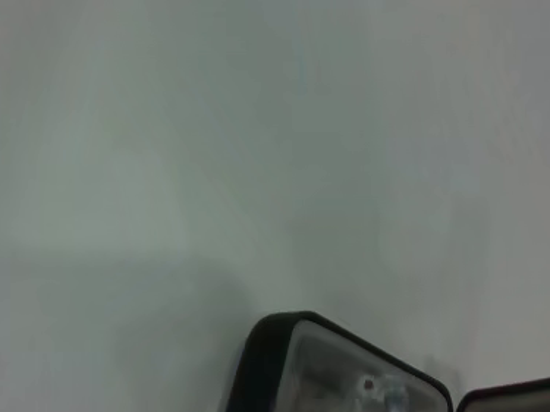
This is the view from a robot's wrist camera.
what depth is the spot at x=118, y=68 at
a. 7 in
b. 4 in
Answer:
a.
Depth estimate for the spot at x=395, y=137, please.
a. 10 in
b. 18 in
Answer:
a.
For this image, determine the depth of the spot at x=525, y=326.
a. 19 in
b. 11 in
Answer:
b.
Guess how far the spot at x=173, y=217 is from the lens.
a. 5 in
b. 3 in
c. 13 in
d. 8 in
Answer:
d.
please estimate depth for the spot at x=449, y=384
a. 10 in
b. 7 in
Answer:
a.
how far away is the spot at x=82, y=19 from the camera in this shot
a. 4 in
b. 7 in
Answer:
b.
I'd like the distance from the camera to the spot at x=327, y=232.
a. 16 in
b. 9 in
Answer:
b.
